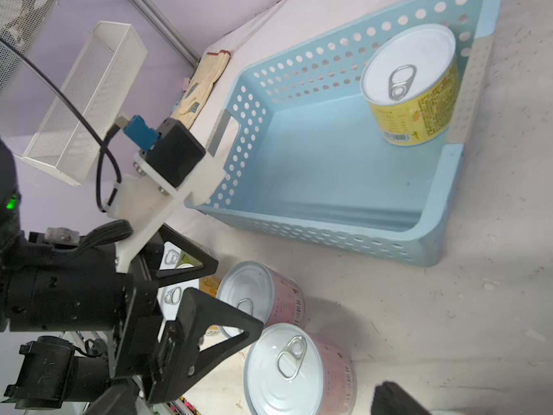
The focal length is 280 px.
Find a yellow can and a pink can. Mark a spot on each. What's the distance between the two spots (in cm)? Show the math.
Yellow can: pixel (410, 83), depth ≈ 23.7 cm
Pink can: pixel (253, 288), depth ≈ 27.3 cm
Difference in the image plane ≈ 21.5 cm
Depth difference = 27.3 - 23.7 = 3.6 cm
Distance = √(difference in the image plane² + depth difference²) = √(21.5² + 3.6²) = 21.8 cm
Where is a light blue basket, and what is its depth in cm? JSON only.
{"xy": [319, 183], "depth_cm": 34.2}
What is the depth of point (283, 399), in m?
0.213
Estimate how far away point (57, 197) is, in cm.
66.4
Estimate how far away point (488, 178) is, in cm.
22.9
